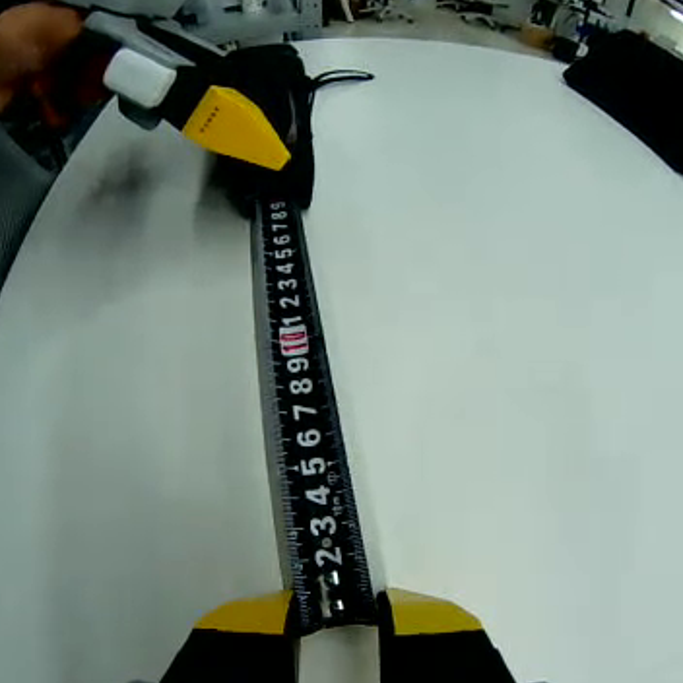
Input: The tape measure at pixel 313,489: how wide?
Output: around 25 millimetres
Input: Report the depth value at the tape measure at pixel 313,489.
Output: around 127 millimetres
